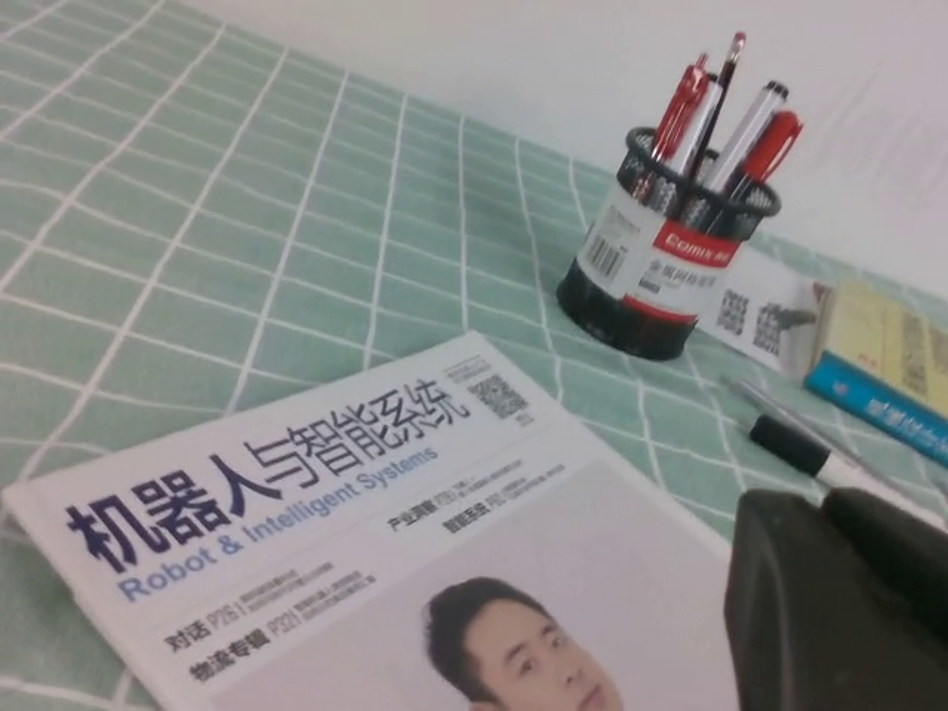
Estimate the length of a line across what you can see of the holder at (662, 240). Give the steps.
True size ~ 12.7 cm
Edge pixels: (623, 349), (712, 151)
Size in pixels = sqrt((712 - 623)**2 + (349 - 151)**2) = 217 px
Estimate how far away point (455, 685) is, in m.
0.26
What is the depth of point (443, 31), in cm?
72.5
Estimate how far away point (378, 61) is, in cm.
73.9
